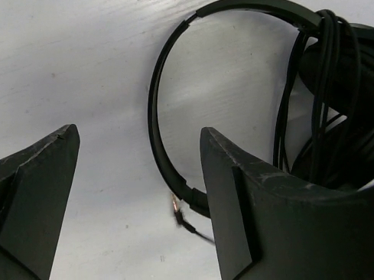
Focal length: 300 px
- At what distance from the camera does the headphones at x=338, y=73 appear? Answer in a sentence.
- From where the picture was taken, the headphones at x=338, y=73 is about 18.1 centimetres away.
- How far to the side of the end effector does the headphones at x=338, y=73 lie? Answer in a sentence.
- Laterally, the headphones at x=338, y=73 lies away from the gripper tips by 12.0 centimetres to the right.
